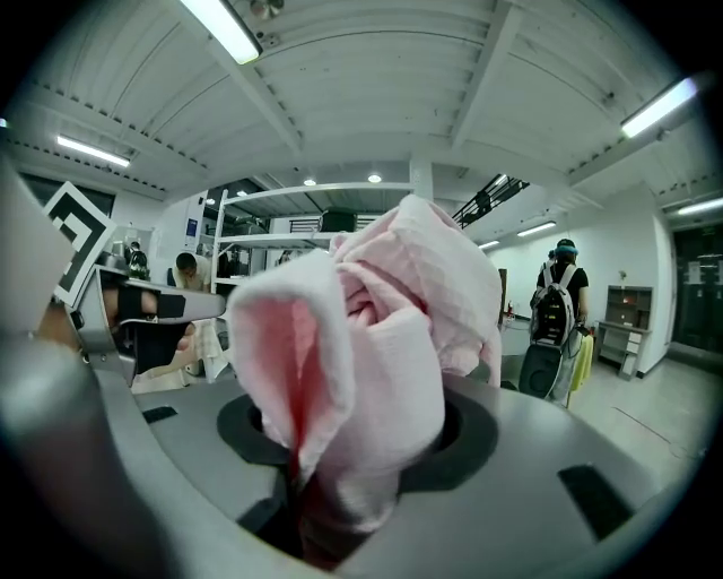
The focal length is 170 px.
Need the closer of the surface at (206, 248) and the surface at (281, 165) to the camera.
the surface at (281, 165)
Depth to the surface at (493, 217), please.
approx. 3.29 m
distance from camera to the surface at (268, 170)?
approx. 1.96 m
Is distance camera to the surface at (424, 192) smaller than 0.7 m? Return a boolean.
false
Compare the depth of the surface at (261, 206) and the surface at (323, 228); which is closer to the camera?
the surface at (323, 228)
